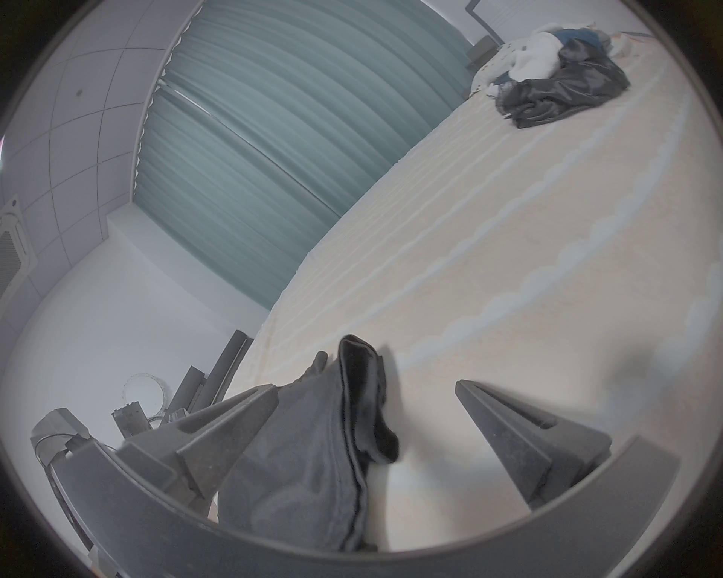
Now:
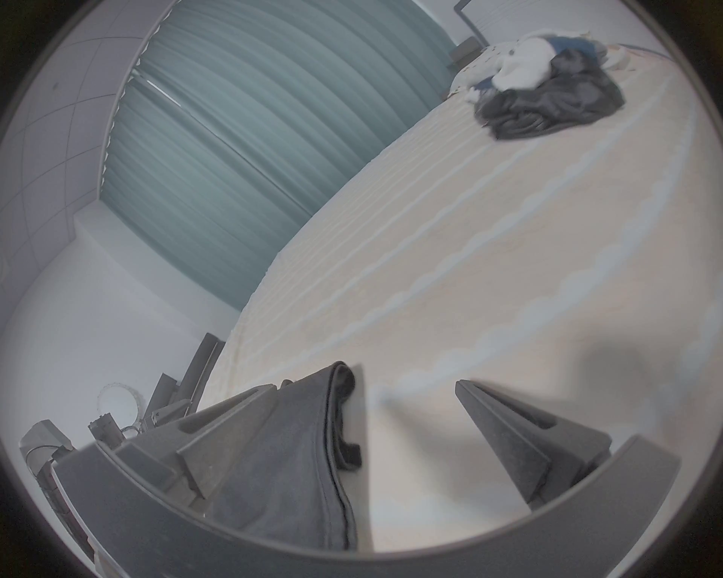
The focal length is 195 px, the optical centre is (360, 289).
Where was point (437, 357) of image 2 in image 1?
[480, 302]
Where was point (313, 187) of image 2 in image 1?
[341, 189]
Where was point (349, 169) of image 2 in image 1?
[376, 171]
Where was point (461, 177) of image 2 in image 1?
[489, 161]
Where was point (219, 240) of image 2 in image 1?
[251, 241]
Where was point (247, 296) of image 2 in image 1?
[277, 296]
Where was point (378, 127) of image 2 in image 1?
[403, 129]
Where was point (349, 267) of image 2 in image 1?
[386, 249]
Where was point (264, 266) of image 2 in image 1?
[293, 267]
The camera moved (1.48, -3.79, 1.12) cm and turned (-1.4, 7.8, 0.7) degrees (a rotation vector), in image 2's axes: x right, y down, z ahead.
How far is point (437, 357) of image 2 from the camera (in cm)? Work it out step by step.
In image 1: (480, 302)
Lens distortion: too large to triangulate
Estimated depth ≈ 11.6 cm
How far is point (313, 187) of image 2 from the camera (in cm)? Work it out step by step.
In image 1: (341, 189)
Lens distortion: too large to triangulate
Estimated depth ≈ 138.2 cm
